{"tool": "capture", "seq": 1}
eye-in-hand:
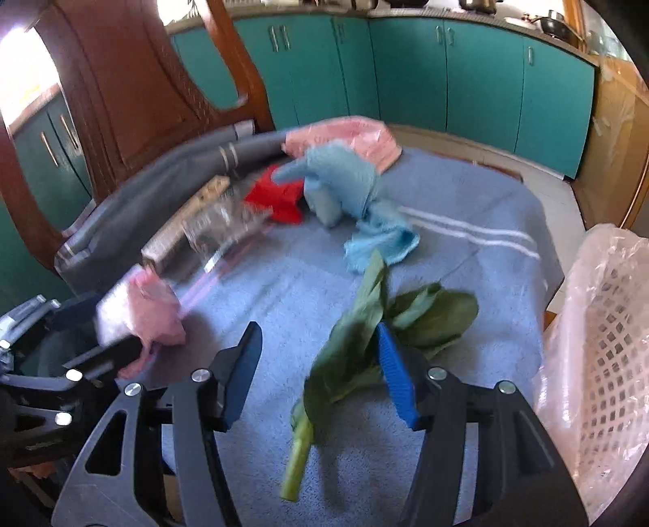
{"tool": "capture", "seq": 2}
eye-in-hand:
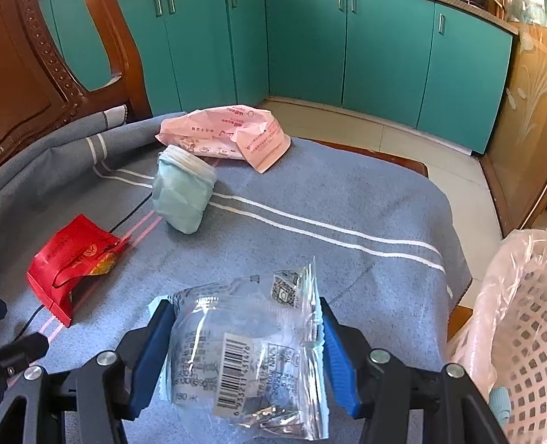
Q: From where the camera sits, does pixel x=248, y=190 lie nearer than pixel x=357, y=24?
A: Yep
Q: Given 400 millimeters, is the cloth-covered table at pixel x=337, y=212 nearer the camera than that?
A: Yep
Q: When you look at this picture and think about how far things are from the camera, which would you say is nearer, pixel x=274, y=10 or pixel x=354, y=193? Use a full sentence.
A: Comparing pixel x=274, y=10 and pixel x=354, y=193, the smaller distance from the camera belongs to pixel x=354, y=193.
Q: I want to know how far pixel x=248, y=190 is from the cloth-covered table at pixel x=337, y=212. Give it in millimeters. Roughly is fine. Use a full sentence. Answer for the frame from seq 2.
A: Going straight from pixel x=248, y=190 to the cloth-covered table at pixel x=337, y=212 covers 82 millimeters.
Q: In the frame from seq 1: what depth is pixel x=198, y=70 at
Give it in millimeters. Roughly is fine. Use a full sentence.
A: The camera sees pixel x=198, y=70 at a depth of 457 millimeters.
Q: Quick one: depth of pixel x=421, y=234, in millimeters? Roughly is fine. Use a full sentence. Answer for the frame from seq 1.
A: The camera sees pixel x=421, y=234 at a depth of 189 millimeters.
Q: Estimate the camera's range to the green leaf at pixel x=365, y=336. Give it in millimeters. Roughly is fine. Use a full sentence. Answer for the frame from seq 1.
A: The photo places the green leaf at pixel x=365, y=336 at a depth of 115 millimeters.
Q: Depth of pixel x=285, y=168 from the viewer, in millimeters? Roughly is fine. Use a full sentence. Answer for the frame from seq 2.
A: The distance between the lens and pixel x=285, y=168 is 259 millimeters.
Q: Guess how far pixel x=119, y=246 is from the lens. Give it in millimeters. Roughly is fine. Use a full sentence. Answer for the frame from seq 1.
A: Measured from the camera, pixel x=119, y=246 is 213 millimeters away.
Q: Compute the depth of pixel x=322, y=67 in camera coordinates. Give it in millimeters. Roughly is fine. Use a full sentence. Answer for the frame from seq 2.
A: Looking through the camera, pixel x=322, y=67 is about 1251 millimeters away.
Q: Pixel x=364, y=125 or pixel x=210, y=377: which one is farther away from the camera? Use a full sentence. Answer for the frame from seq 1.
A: Given pixel x=364, y=125 and pixel x=210, y=377, the farther one from the lens is pixel x=364, y=125.
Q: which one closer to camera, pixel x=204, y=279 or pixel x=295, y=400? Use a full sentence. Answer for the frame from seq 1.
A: Looking at pixel x=204, y=279 and pixel x=295, y=400, what sits nearer the lens is pixel x=295, y=400.
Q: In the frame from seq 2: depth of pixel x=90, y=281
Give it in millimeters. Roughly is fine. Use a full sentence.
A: The distance between the camera and pixel x=90, y=281 comes out to 175 millimeters.
